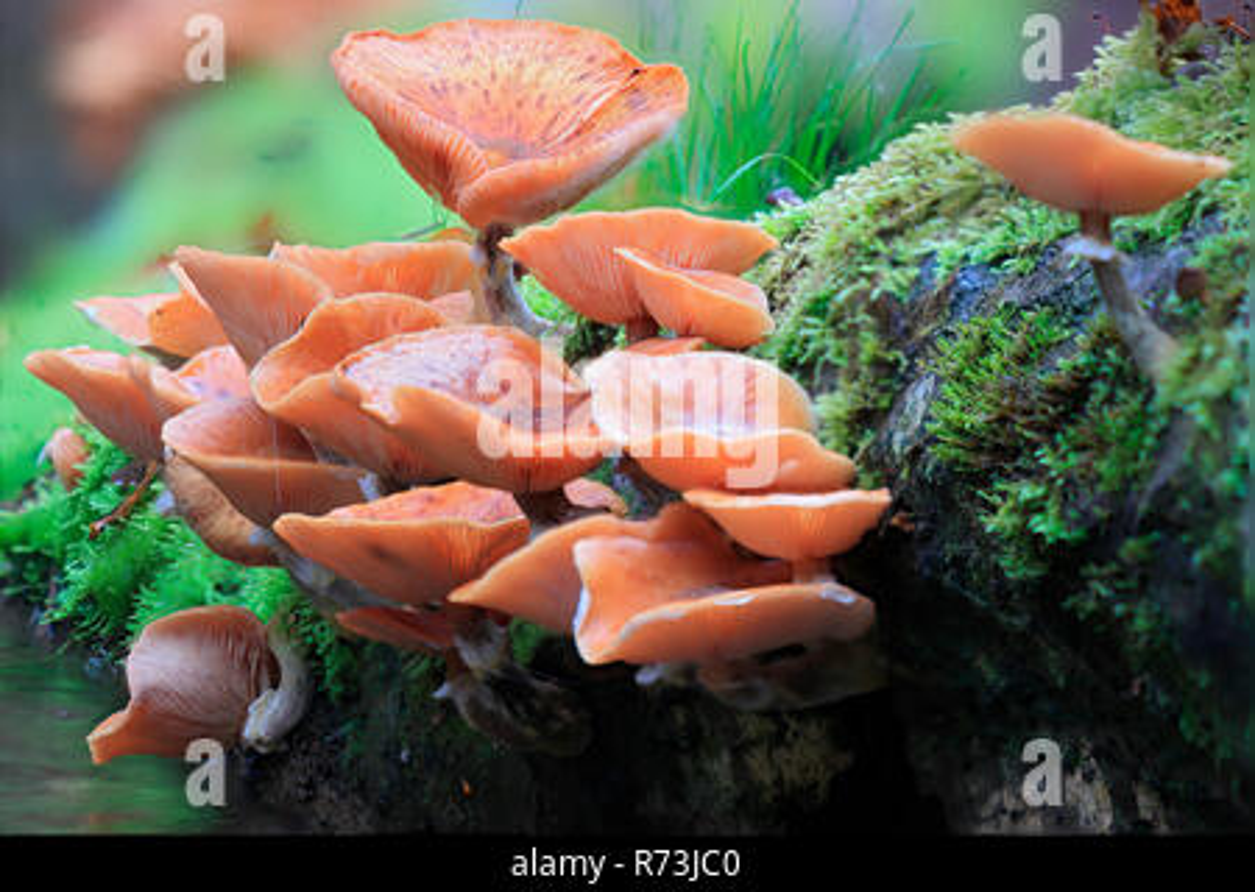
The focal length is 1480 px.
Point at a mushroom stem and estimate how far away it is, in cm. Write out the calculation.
Location: (1125, 302)
Opposite edges: (1083, 213), (1161, 377)
Span in pixels = √((1161 - 1083)² + (377 - 213)²) = 182 px
Actual span ≈ 3.1 cm
Distance = focal length × actual span / span in pixels = 1480 × 3.1 / 182 = 25.2 cm
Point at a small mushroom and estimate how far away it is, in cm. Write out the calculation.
Location: (701, 600)
Opposite edges: (581, 595), (874, 614)
Span in pixels = √((874 - 581)² + (614 - 595)²) = 294 px
Actual span ≈ 5.2 cm
Distance = focal length × actual span / span in pixels = 1480 × 5.2 / 294 = 26.2 cm
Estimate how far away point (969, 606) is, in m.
0.279
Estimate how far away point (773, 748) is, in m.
0.302
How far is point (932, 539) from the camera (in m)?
0.286
